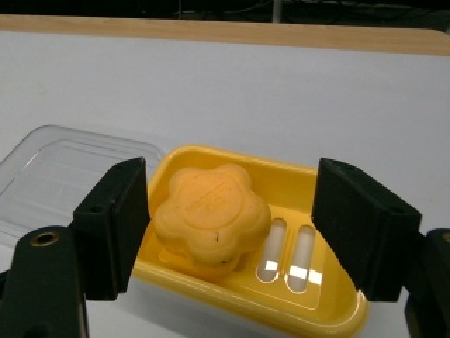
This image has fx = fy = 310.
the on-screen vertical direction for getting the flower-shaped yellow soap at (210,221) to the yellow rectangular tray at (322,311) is down
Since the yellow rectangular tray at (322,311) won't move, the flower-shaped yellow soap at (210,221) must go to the right in the image to meet it.
